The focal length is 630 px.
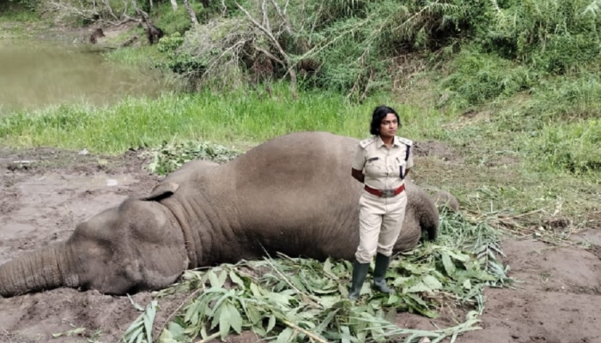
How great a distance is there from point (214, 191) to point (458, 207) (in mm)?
2541

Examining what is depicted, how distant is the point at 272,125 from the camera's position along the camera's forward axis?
10953 millimetres

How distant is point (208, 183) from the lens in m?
5.44

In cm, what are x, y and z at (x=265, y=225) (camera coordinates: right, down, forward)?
(-28, 44, 512)

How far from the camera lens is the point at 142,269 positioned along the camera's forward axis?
489 cm

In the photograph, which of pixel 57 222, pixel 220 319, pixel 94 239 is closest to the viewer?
pixel 220 319

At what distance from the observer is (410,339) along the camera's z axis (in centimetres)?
389

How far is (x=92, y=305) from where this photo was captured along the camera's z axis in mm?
4543

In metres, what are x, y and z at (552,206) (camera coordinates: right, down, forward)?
(2.56, 0.35, 6.43)

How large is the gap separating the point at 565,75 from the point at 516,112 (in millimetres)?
1680

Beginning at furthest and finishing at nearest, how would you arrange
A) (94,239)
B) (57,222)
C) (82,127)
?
(82,127) → (57,222) → (94,239)

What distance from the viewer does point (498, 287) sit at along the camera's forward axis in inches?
189

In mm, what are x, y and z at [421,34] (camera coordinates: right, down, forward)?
(2678, -3018, 13930)

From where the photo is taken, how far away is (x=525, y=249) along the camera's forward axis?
17.8 ft

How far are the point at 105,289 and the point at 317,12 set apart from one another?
38.4ft

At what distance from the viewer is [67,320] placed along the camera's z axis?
4422 millimetres

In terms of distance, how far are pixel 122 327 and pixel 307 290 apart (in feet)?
4.34

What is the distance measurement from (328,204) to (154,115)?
7.42m

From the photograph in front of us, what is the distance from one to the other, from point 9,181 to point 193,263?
378cm

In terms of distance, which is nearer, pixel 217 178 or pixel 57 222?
pixel 217 178

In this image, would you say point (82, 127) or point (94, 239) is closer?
point (94, 239)

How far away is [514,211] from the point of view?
20.6ft
